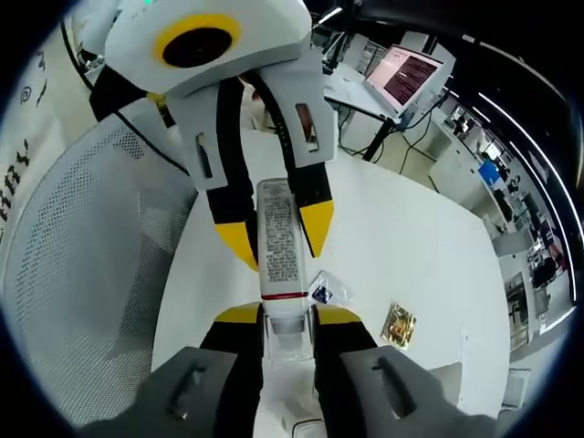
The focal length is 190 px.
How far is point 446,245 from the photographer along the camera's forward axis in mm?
387

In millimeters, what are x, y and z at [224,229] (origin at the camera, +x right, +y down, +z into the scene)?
(-41, 6, 118)

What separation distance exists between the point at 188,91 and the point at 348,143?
211.4 cm

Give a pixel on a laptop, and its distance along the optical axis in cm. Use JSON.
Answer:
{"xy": [412, 75], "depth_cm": 34.4}

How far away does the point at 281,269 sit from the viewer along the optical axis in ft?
0.358

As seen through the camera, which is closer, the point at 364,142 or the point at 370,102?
the point at 370,102

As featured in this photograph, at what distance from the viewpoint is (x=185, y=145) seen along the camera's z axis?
0.093 m

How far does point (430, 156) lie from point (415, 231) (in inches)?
139.76

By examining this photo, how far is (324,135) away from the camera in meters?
0.093

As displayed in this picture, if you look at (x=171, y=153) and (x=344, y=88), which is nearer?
(x=171, y=153)

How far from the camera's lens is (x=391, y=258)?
31.0cm

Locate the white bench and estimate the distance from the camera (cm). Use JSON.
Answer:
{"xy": [411, 246], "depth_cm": 34.3}

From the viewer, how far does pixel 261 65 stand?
6.6 cm

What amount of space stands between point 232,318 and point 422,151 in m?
3.875

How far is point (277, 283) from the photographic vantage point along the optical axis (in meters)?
0.106

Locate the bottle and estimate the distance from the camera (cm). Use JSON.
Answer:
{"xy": [279, 246], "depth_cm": 11.4}

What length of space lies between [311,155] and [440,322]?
40.2cm

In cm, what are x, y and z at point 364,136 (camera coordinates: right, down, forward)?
(80.3, -88.7, 181.4)

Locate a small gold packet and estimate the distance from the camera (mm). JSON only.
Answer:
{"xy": [399, 324], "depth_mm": 237}

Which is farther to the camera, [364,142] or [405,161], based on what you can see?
[405,161]

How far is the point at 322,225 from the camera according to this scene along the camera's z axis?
0.394ft
